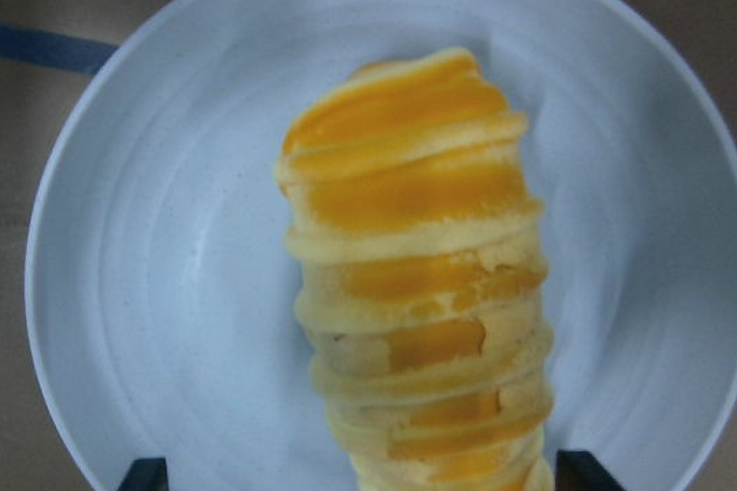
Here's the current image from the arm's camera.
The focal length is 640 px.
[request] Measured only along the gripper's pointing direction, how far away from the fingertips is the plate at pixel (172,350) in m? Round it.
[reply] 0.04m
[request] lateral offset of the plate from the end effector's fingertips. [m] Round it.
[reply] 0.06m left
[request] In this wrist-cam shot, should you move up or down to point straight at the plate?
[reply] up
